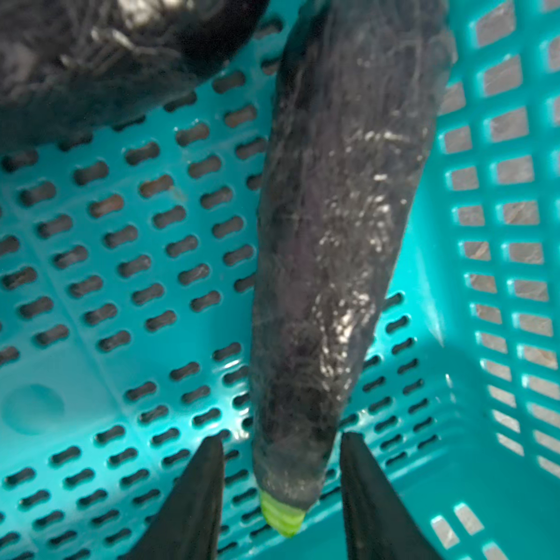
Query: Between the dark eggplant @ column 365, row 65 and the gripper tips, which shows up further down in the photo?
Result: the gripper tips
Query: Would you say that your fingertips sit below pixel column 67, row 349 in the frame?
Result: yes
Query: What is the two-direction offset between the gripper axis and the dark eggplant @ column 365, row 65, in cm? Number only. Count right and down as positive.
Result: [1.7, -9.4]
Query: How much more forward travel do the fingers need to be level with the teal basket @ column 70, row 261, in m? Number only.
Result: 0.025
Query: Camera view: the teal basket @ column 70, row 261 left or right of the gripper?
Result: left
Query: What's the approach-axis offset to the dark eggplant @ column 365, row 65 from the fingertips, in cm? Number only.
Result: 0.5
